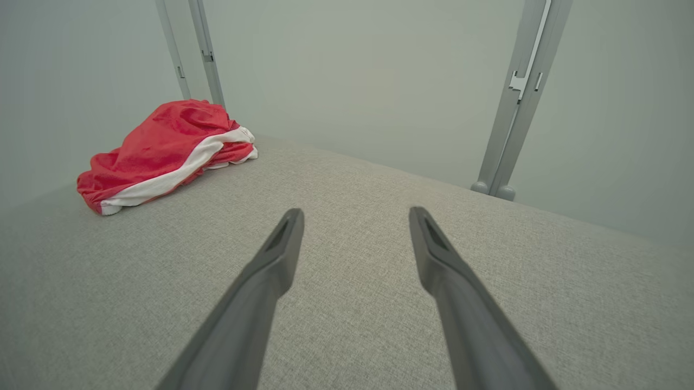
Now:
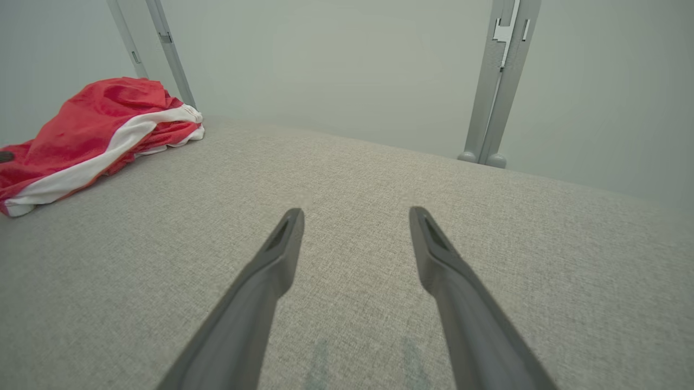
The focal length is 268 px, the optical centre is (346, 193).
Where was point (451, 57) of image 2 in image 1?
[471, 99]
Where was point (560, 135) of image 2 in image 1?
[564, 173]
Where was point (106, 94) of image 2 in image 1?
[181, 115]
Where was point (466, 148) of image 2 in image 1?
[479, 179]
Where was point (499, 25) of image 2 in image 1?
[515, 76]
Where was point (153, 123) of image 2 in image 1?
[221, 143]
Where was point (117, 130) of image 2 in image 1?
[194, 148]
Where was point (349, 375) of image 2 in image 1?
[412, 349]
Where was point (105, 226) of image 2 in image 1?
[195, 229]
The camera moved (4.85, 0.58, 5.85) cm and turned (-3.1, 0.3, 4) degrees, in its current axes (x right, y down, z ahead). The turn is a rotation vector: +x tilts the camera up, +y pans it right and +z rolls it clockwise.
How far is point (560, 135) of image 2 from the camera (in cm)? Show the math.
In image 1: (564, 173)
Lens distortion: small
Corrected for the turn = (564, 173) rotated by (3.1, -0.3, -4) degrees = (561, 143)
Parallax in y = 143 - 135 = 8 px, too small to triangulate
Estimated depth ≈ 46.9 cm
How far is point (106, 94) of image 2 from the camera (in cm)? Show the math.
In image 1: (181, 115)
Lens distortion: too large to triangulate
Estimated depth ≈ 32.7 cm
